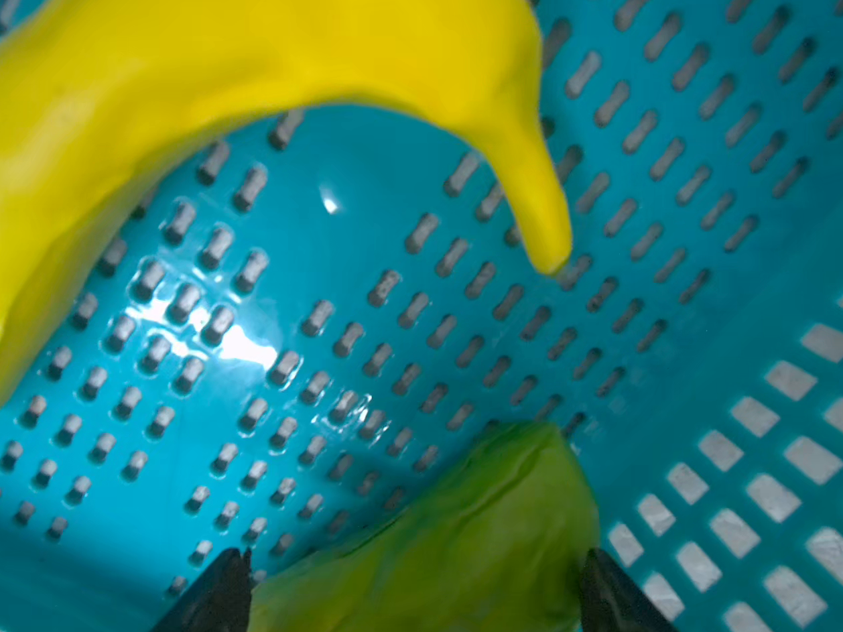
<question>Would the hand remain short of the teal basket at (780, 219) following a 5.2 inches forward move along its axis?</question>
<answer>No.</answer>
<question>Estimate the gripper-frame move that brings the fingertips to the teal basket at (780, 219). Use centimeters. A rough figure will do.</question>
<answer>Move the gripper 11 centimeters to the right, 5 centimeters up and 6 centimeters forward.</answer>
